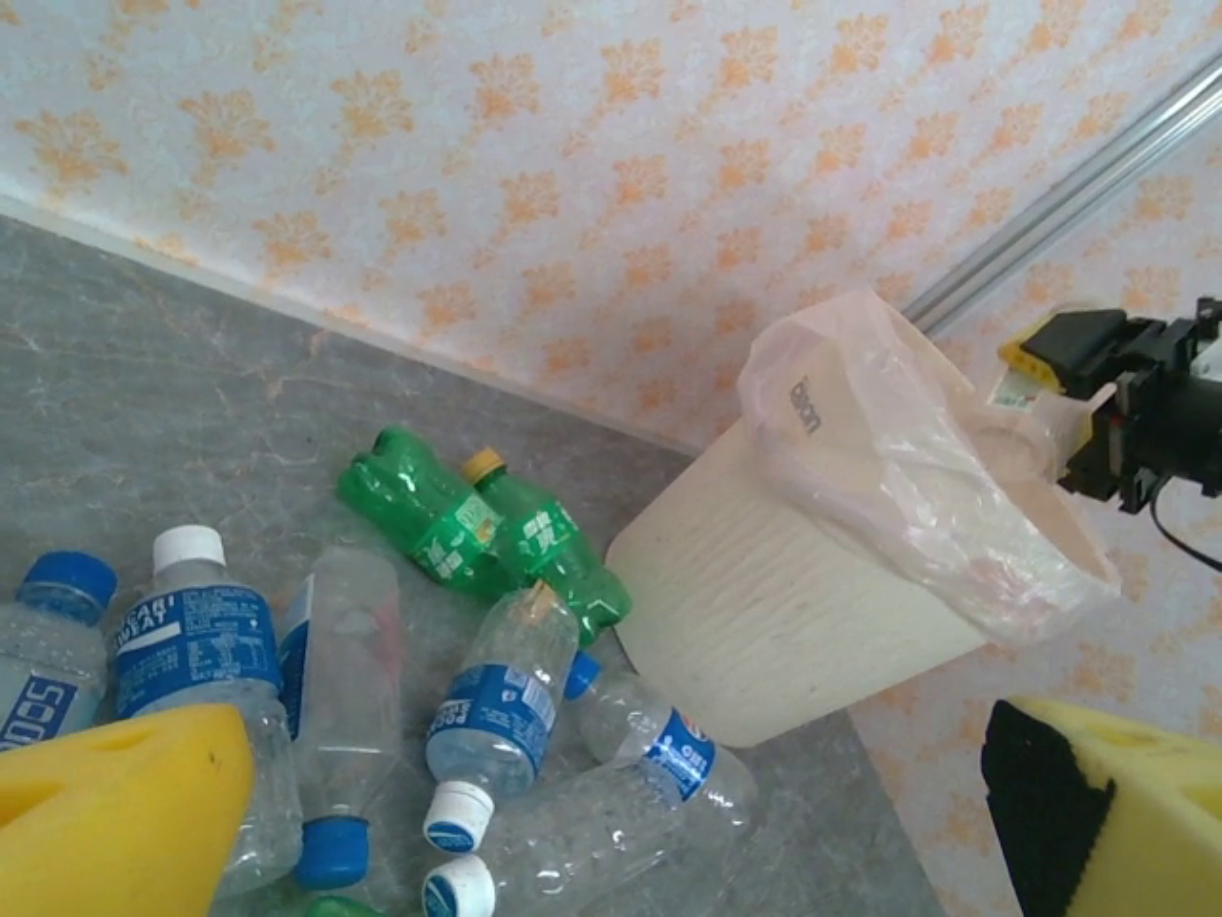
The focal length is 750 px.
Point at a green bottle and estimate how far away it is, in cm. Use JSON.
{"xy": [541, 543], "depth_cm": 52.7}
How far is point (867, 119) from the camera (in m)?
0.65
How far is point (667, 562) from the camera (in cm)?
57.5
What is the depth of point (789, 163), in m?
0.67
